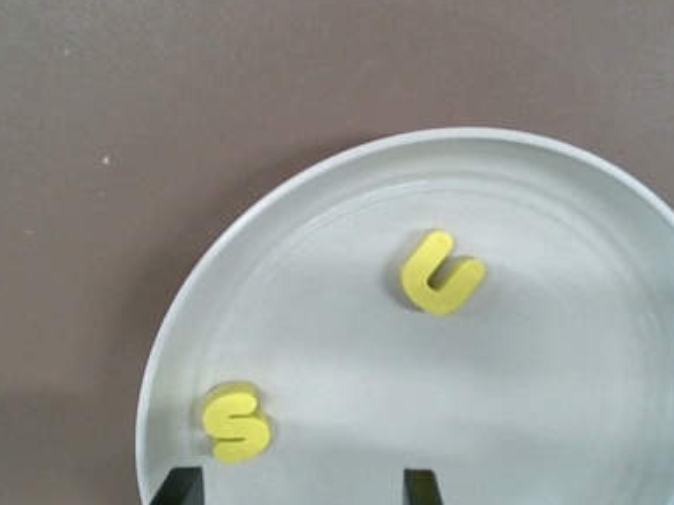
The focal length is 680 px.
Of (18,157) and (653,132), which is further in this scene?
(653,132)

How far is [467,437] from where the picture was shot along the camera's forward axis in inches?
9.37

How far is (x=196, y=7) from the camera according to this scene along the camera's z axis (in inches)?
8.16

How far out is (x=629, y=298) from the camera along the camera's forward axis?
230 mm

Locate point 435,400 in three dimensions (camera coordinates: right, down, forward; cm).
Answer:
(3.4, 5.1, 23.4)

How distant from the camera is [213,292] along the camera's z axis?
0.21m

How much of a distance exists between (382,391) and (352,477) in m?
0.03

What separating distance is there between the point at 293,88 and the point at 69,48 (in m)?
0.07

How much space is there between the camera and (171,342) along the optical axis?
0.664 feet

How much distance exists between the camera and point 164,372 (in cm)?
20.5

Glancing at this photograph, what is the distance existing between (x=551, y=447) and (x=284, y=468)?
0.10 metres

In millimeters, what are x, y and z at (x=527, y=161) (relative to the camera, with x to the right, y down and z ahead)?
(59, -28, 209)

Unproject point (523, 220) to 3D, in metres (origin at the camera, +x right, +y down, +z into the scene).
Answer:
(0.061, -0.010, 0.222)

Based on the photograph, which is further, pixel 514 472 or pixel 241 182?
pixel 514 472

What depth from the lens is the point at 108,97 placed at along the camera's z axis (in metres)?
0.21

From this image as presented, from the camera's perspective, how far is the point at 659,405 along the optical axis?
237mm

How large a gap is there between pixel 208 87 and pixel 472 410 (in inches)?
5.50

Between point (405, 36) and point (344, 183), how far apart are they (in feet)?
0.17

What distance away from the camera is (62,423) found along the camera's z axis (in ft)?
0.74

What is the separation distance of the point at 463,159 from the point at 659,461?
0.13 metres
